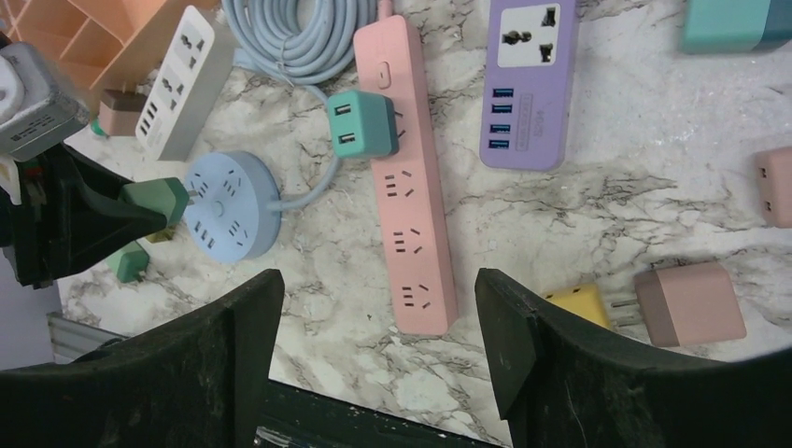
Is the gripper pointing at the teal plug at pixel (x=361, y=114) with an error of more than 2 in?
Answer: No.
Relative to the yellow plug at pixel (x=578, y=299), is the pink power strip up or down in the image?
Answer: Up.
In the camera view, which way is the yellow plug at pixel (x=578, y=299) from the teal plug at pixel (x=361, y=114): left or right?
Answer: Right.
With the pink power strip as reference, answer right or left: where is the yellow plug at pixel (x=578, y=299) in the image?
Answer: Right.
Along the gripper's pointing axis, does a displacement of 2 in bring the fingertips beyond the plane level with the teal plug at pixel (x=361, y=114)?
Answer: No.
